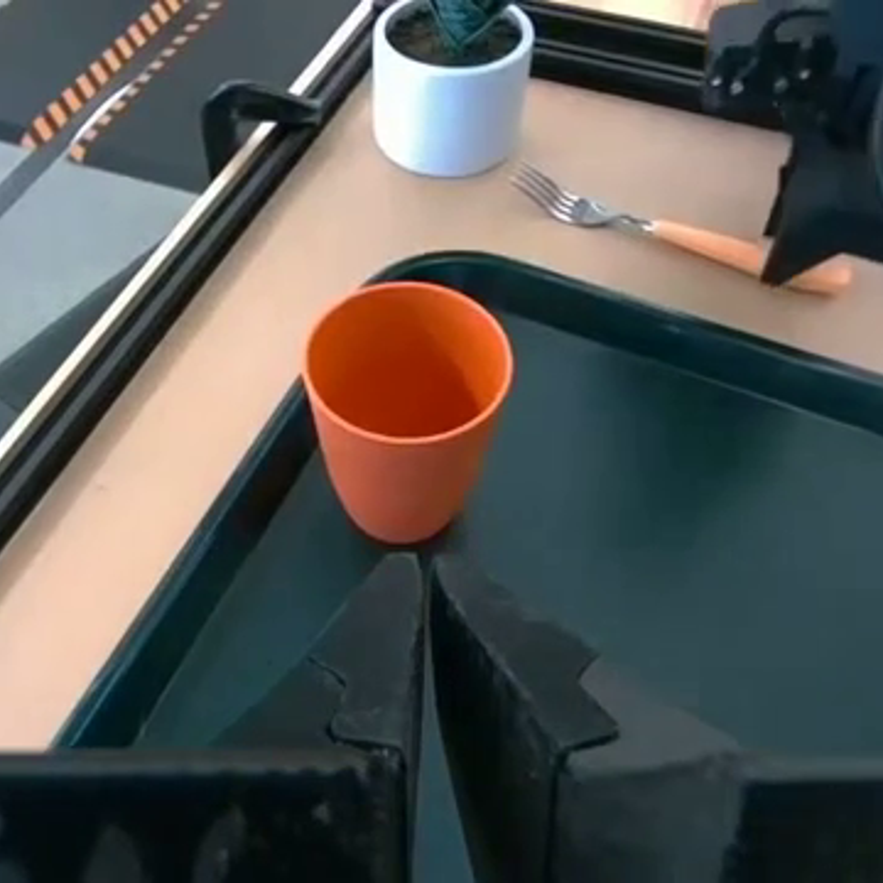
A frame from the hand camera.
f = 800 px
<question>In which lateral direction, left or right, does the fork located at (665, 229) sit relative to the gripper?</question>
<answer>right</answer>
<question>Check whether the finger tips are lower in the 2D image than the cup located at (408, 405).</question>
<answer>yes</answer>
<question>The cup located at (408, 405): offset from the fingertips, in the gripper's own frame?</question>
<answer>0.01 meters right, 0.05 meters down, 0.25 meters forward</answer>
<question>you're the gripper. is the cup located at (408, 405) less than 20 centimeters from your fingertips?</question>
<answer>no</answer>
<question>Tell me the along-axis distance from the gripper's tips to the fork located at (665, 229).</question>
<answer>0.40 meters</answer>
